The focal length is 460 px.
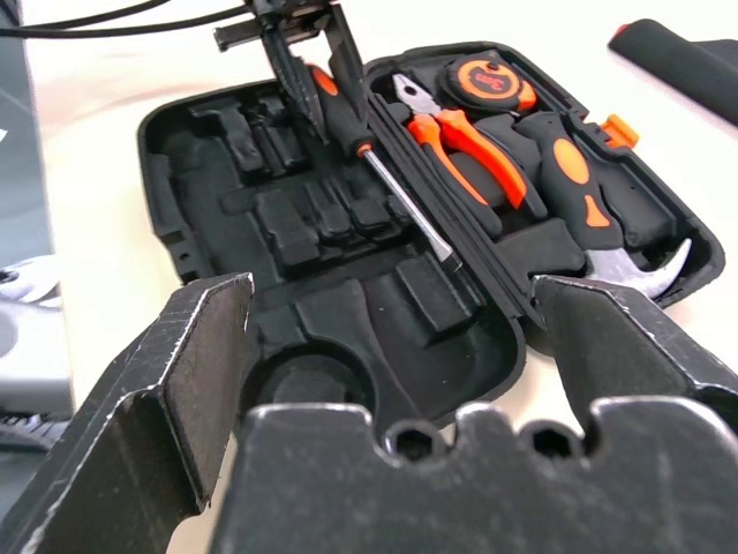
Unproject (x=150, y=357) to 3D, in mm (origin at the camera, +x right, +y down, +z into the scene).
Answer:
(-29, 11, 62)

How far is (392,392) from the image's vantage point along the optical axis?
0.654 ft

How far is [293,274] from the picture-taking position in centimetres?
24.2

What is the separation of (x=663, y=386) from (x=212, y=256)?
22.5 cm

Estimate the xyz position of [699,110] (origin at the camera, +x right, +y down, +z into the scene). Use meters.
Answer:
(0.281, -0.138, 0.379)

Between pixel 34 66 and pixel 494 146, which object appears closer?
pixel 494 146

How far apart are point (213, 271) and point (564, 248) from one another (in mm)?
186

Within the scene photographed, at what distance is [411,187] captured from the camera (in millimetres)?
263

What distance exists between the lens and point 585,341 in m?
0.08

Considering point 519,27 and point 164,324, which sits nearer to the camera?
point 164,324

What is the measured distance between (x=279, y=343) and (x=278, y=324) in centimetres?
1.1

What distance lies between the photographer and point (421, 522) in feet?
0.13

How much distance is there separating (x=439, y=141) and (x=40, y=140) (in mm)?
264

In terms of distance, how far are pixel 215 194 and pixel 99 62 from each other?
0.579 ft

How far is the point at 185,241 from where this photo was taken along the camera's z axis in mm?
230

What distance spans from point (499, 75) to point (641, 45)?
176 mm

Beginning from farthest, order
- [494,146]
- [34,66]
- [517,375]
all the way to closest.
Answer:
[34,66] → [494,146] → [517,375]

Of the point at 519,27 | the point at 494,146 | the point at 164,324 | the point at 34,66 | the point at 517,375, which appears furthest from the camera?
the point at 519,27

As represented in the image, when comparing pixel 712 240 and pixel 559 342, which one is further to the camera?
pixel 712 240

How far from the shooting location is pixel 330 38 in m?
0.28

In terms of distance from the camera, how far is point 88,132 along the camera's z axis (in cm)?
30.5

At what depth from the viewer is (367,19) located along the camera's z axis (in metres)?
0.42

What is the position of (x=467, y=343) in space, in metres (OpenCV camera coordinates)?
(0.051, 0.034, 0.226)
